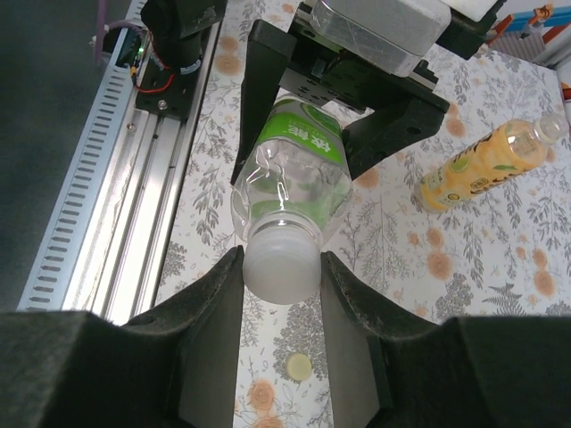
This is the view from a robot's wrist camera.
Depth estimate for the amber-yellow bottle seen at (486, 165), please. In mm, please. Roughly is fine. Looking through the camera, the amber-yellow bottle seen at (486, 165) is about 417 millimeters away.
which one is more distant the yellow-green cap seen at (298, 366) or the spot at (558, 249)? For the yellow-green cap seen at (298, 366) versus the spot at (558, 249), the deeper object is the spot at (558, 249).
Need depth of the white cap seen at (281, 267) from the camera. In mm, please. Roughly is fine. In camera coordinates, the white cap seen at (281, 267) has a depth of 135 millimeters.
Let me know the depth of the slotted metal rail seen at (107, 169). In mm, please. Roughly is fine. From the viewpoint of this photo, the slotted metal rail seen at (107, 169) is 432 millimeters away.
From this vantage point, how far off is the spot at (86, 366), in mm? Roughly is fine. The camera depth at the spot at (86, 366) is 37 millimeters.
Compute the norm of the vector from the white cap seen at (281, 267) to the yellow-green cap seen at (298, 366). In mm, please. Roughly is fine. The 3D distance between the white cap seen at (281, 267) and the yellow-green cap seen at (298, 366) comes to 324 millimeters.
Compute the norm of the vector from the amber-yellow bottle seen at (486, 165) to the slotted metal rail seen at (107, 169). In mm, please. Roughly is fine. The straight-line distance between the amber-yellow bottle seen at (486, 165) and the slotted metal rail seen at (107, 169) is 461 millimeters.
